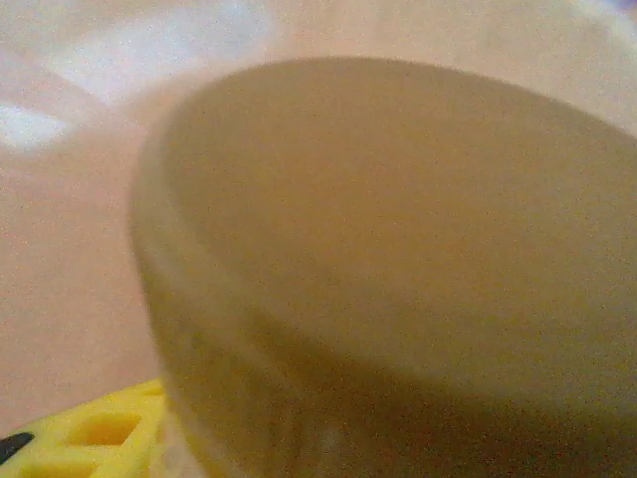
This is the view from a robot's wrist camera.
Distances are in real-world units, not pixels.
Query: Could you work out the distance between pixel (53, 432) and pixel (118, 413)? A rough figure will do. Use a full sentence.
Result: distance from pixel (53, 432) to pixel (118, 413) is roughly 1 cm
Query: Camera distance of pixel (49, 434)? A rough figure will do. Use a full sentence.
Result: Measured from the camera, pixel (49, 434) is 6 cm away.
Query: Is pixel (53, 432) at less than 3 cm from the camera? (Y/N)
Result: N.
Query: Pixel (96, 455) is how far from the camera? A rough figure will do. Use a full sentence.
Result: The estimated depth of pixel (96, 455) from the camera is 6 cm.
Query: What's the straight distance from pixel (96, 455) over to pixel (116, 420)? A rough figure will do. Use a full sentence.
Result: Measured in 3D, the distance from pixel (96, 455) to pixel (116, 420) is 1 cm.
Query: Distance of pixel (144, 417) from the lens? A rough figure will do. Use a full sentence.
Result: Pixel (144, 417) sits 7 cm from the camera.
